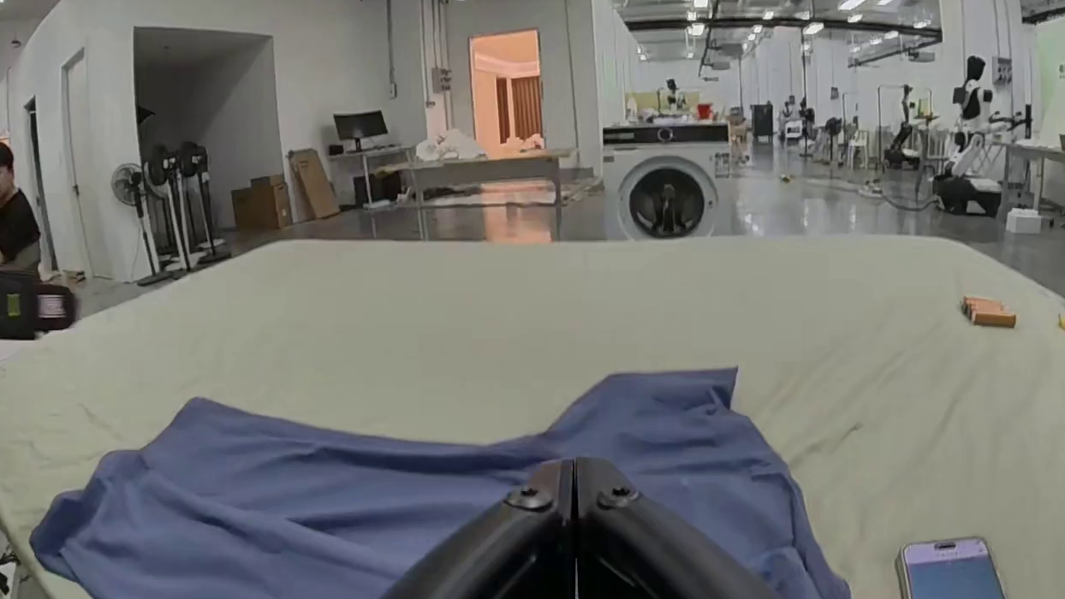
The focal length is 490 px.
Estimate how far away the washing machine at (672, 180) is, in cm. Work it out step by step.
Actual size: about 51.5 cm
Edge pixels: (603, 180), (714, 180)
Apparent size = 714 - 603 = 111 px
Depth = focal length * actual size / apparent size = 490 * 51.5 / 111 = 227.3 cm
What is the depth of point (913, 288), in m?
0.735
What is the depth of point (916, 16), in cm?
690.7
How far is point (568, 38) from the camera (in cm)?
683.3
